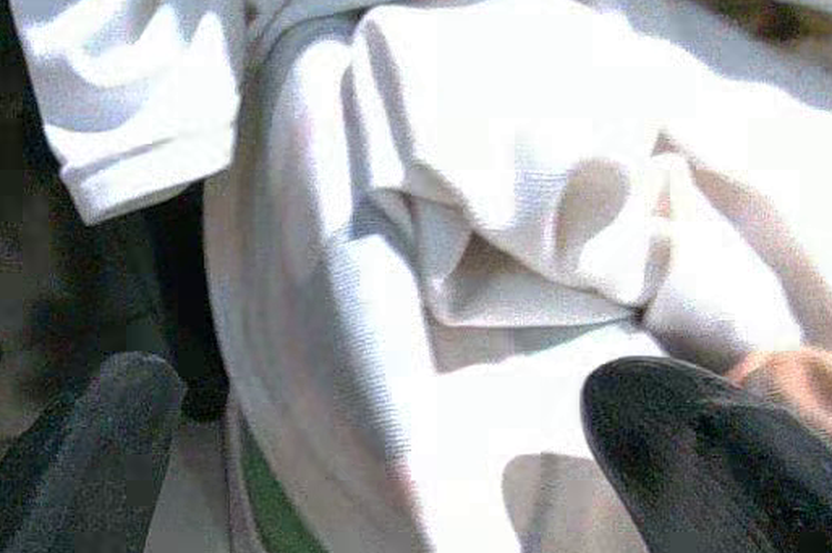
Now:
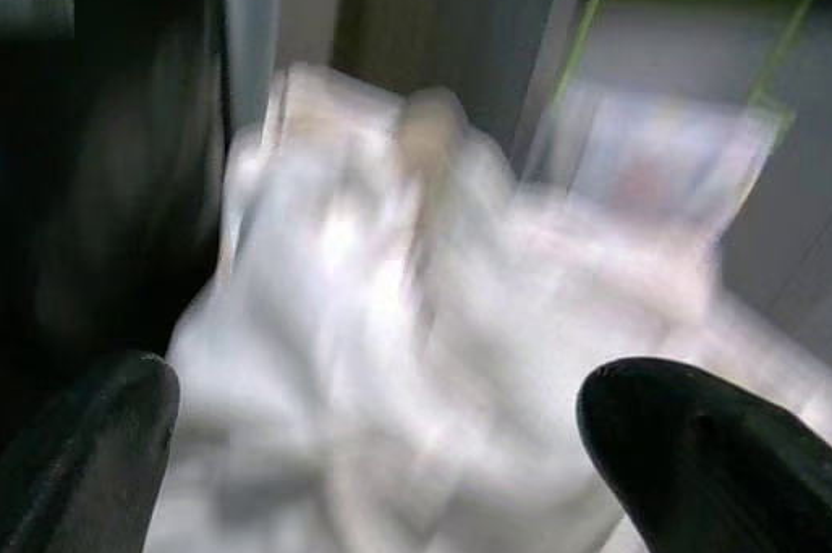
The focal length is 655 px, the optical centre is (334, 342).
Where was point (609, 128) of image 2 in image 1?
out of view
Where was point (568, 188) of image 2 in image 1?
out of view
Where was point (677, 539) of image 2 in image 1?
on the gripper
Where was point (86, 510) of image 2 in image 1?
on the gripper
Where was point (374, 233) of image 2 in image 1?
out of view
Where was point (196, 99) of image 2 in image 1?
out of view
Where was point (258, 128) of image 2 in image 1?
out of view
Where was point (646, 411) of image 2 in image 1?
on the gripper
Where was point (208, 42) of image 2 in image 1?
out of view
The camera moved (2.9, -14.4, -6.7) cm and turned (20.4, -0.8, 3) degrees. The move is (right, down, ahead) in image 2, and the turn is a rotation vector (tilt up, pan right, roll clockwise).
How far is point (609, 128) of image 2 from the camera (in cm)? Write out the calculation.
Match in image 1: out of view, so can't triangulate
Estimated depth ≈ 48.5 cm
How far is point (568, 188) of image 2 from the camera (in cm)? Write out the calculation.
Match in image 1: out of view, so can't triangulate
Estimated depth ≈ 49.1 cm
